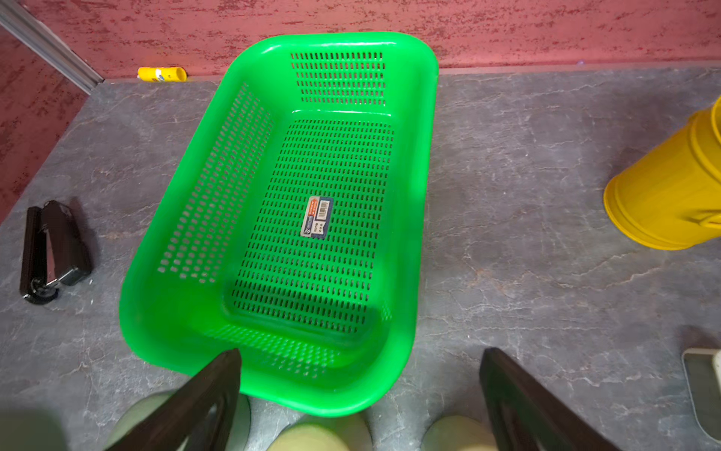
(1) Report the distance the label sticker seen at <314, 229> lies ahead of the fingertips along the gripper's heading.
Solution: The label sticker seen at <314, 229> lies ahead of the gripper tips, along the gripper axis, by 22.9 centimetres.
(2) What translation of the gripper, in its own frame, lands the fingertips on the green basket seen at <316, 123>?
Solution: The displacement from the fingertips to the green basket in the end-effector frame is 6.5 centimetres to the left, 3.9 centimetres up and 36.0 centimetres forward.
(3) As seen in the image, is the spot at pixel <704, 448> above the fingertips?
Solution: No.
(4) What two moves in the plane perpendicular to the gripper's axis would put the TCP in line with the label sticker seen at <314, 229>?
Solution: To line the gripper up with the label sticker seen at <314, 229> in its own frame, it should move 5.7 centimetres to the left and 6.9 centimetres down.
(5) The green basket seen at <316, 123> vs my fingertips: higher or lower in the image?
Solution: In the image, the green basket seen at <316, 123> appears higher than the fingertips.
